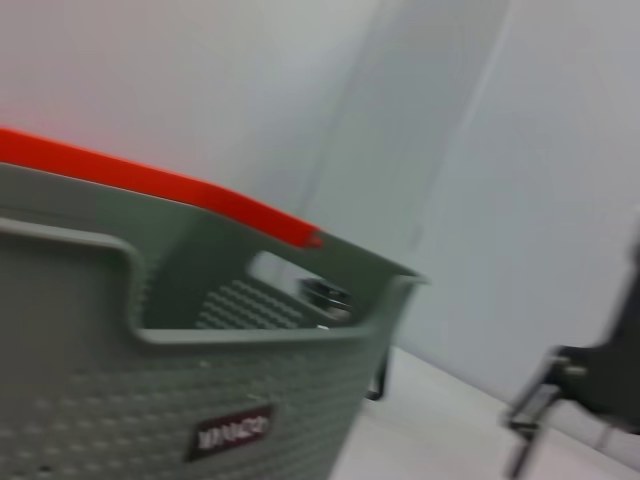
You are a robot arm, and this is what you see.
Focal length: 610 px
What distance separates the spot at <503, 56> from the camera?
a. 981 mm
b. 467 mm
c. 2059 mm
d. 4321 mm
a
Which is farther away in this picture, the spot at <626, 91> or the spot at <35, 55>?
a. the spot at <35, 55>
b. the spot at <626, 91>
b
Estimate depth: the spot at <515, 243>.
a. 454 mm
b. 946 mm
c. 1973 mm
b
